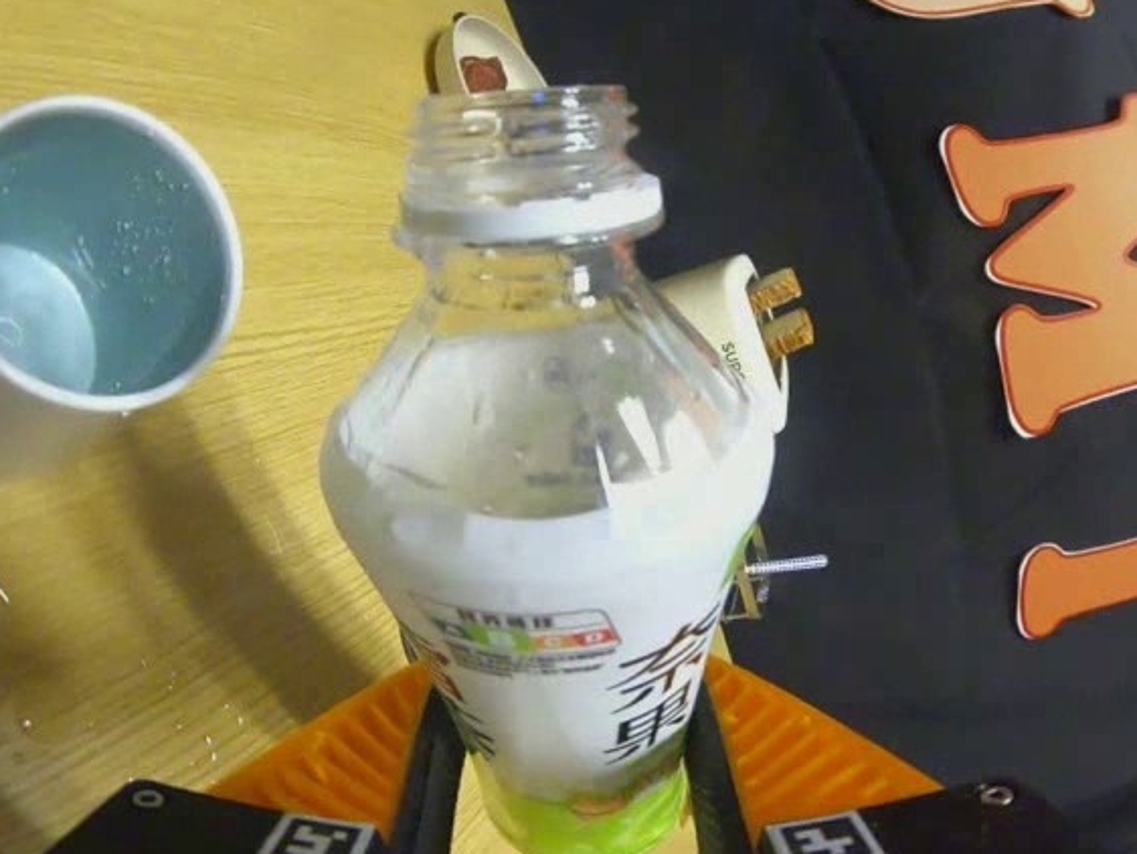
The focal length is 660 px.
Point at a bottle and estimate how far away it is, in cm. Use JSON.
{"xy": [547, 456], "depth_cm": 7.3}
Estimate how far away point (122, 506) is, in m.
0.205
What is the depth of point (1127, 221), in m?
0.479
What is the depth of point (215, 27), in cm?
29.3
